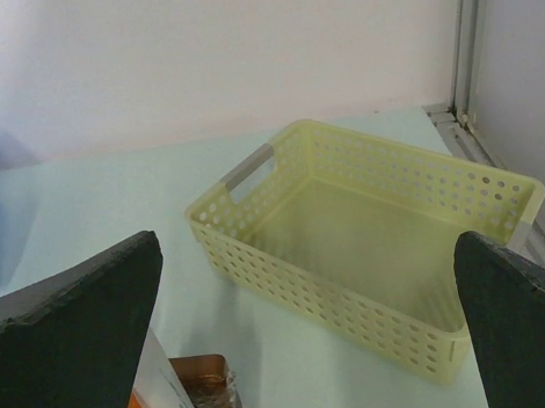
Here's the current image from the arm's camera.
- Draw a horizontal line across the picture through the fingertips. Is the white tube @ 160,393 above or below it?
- Below
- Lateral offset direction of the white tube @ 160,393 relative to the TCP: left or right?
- Left
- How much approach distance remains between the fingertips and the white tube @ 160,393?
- ~0.8 cm
